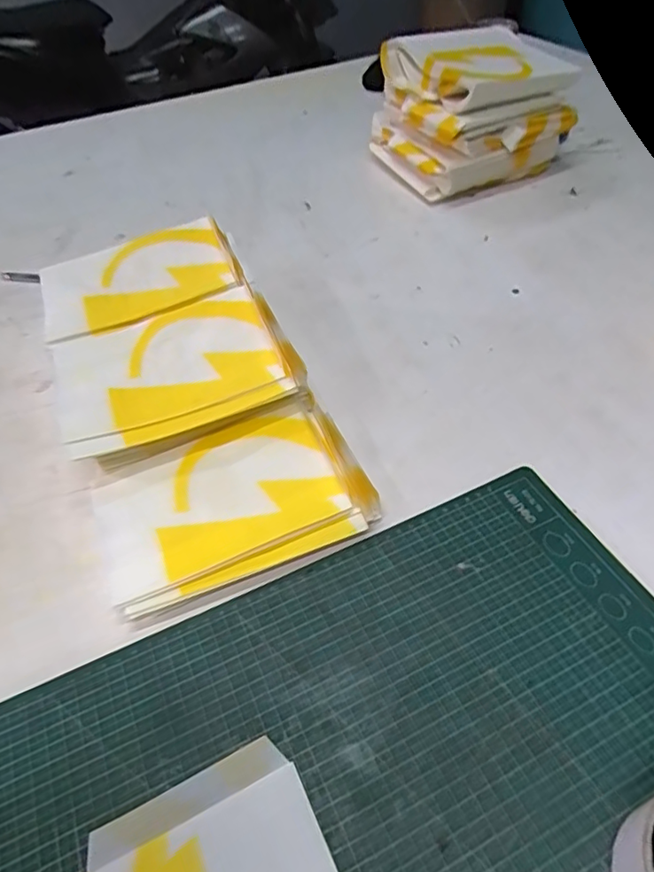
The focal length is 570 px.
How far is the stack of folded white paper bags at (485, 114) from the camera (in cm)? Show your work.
Endpoints: (373, 115), (577, 114)
True size ≈ 29.1 cm
Apparent size = sqrt((577 - 373)^2 + (115 - 114)^2) = 204 px
Depth = focal length * true size / apparent size = 570 * 29.1 / 204 = 81.3 cm
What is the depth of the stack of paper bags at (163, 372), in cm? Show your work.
Endpoints: (57, 412), (287, 340)
True size ≈ 20.6 cm
Apparent size = sqrt((287 - 57)^2 + (412 - 340)^2) = 241 px
Depth = focal length * true size / apparent size = 570 * 20.6 / 241 = 48.7 cm
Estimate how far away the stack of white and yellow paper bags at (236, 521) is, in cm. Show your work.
Endpoints: (103, 556), (355, 457)
True size ≈ 20.2 cm
Apparent size = sqrt((355 - 103)^2 + (556 - 457)^2) = 271 px
Depth = focal length * true size / apparent size = 570 * 20.2 / 271 = 42.5 cm
